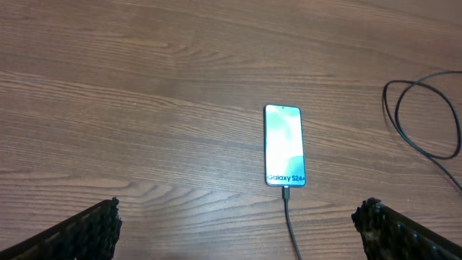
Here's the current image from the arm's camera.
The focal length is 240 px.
measured fingertip distance to the phone (mm): 361
